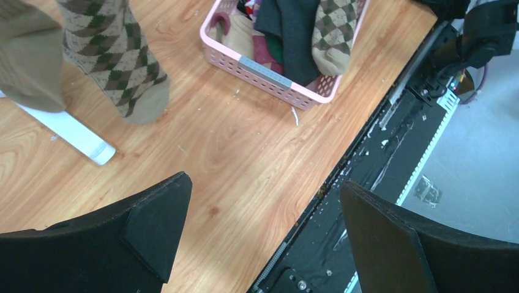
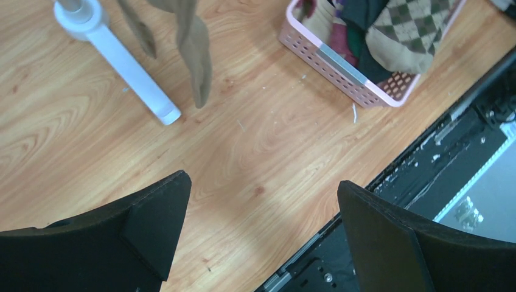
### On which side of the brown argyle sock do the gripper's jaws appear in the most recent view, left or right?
Left.

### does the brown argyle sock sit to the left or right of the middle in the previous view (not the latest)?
Left.

